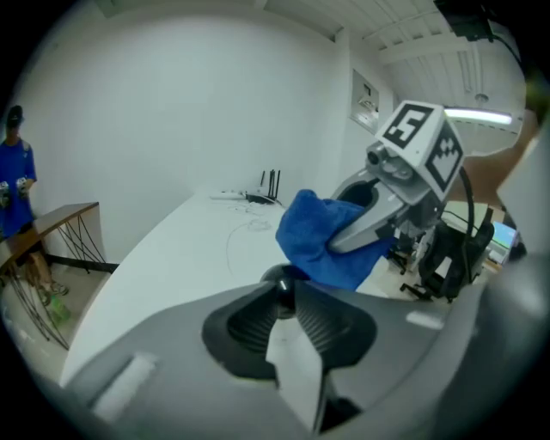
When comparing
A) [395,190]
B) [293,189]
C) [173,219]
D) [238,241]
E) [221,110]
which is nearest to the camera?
[395,190]

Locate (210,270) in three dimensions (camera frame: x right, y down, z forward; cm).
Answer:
(-15.1, 11.4, 25.3)

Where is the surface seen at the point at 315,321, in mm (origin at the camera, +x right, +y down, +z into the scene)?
(27, 76, 78)

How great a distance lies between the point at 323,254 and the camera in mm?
143

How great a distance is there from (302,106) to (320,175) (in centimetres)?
62.2

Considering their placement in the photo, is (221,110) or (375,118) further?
(375,118)

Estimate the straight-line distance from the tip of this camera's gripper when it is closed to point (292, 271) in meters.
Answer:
0.030

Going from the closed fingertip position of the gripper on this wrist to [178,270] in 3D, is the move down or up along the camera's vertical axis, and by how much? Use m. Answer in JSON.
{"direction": "down", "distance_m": 0.059}

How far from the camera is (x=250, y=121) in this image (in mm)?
801

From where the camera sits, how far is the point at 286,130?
0.914 m

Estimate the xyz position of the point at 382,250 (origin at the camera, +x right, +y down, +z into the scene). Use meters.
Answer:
(0.117, 0.037, 0.122)

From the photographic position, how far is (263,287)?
0.098 m

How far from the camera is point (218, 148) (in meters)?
0.797

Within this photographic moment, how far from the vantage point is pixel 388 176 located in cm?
11.4

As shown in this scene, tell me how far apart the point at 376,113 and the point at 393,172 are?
159.9 cm

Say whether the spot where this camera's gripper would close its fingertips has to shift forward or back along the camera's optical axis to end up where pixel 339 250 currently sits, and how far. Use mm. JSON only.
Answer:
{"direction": "forward", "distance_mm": 26}

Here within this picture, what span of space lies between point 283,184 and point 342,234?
0.998 metres

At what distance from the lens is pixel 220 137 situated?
0.773 metres

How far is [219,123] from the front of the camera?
0.730 meters

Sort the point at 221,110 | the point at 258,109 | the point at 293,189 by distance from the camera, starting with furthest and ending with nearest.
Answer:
the point at 293,189 > the point at 258,109 > the point at 221,110

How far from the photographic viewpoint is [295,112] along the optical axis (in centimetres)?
87.2

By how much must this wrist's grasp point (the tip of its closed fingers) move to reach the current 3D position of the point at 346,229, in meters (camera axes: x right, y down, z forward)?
(0.067, -0.042, 0.023)

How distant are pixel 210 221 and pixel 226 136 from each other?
673mm

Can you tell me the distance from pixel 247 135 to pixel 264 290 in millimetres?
1020

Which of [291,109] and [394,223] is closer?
[394,223]

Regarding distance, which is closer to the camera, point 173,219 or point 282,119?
point 173,219

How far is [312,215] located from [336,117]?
125.4 cm
